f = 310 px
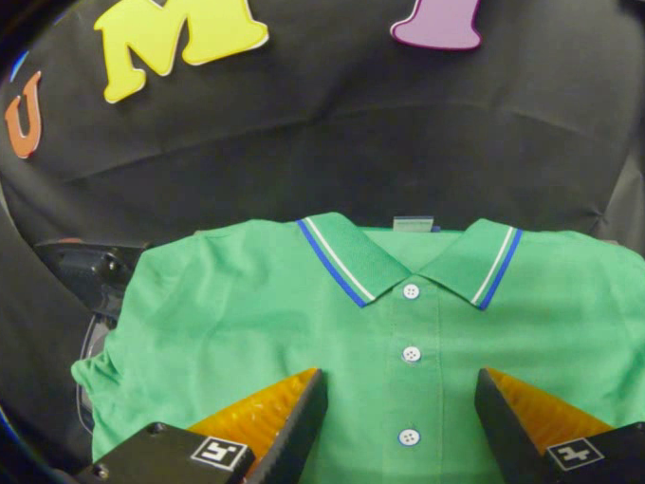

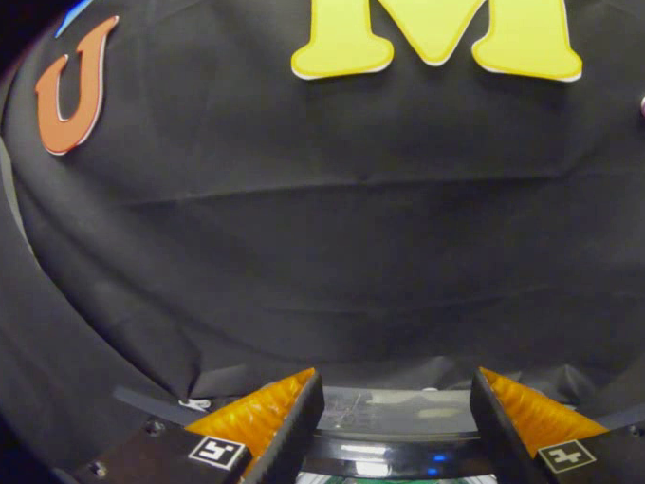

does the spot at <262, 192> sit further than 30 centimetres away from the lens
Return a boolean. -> true
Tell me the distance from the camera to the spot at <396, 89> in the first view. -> 39.7 centimetres
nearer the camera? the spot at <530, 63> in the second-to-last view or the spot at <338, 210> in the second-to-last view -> the spot at <530, 63> in the second-to-last view
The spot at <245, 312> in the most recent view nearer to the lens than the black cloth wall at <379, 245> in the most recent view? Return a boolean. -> false
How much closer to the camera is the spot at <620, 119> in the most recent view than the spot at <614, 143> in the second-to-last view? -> 5.4 centimetres
